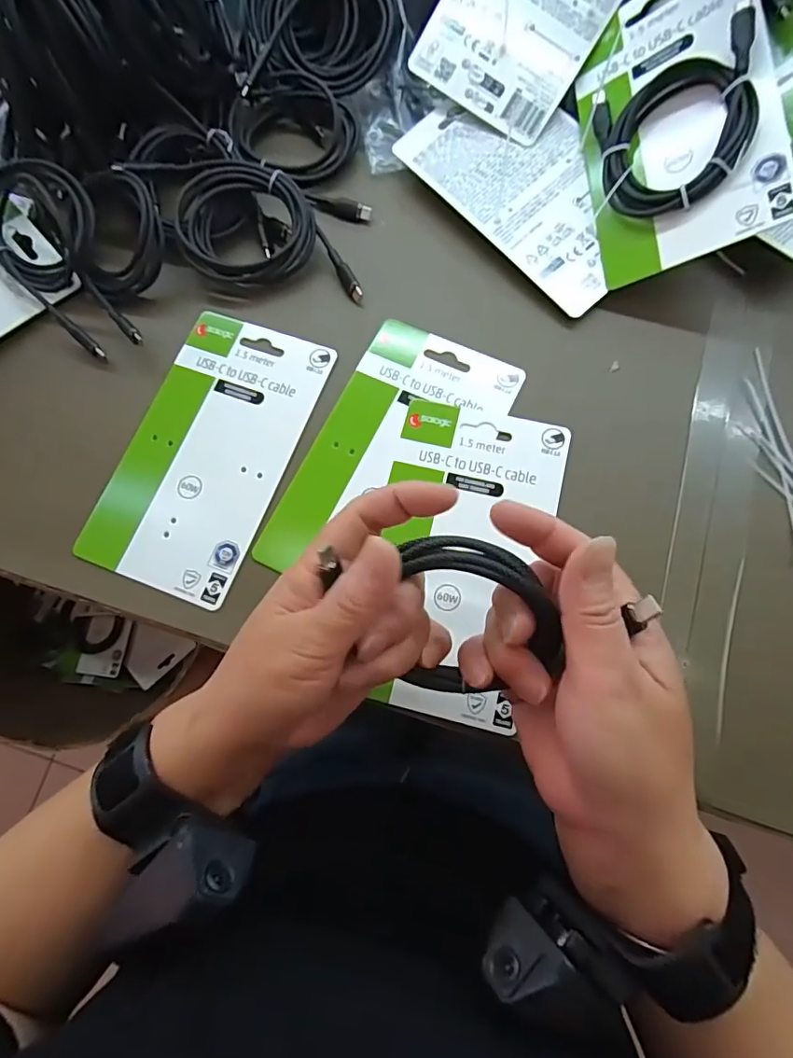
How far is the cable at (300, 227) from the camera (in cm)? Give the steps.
Opposite edges: (184, 186), (360, 303)
Actual span ≈ 14.0 cm
Apparent span = √((360 − 184)² + (303 − 186)²) = 211 px
Focal length ≈ 520 px
Distance = focal length × actual span ÷ apparent span = 520 × 14.0 ÷ 211 = 34.5 cm
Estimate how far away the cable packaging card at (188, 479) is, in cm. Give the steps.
Opposite edges: (265, 327), (143, 585)
Actual span ≈ 17.7 cm
Apparent span = √((265 − 143)² + (585 − 327)²) = 285 px
Distance = focal length × actual span ÷ apparent span = 520 × 17.7 ÷ 285 = 32.3 cm
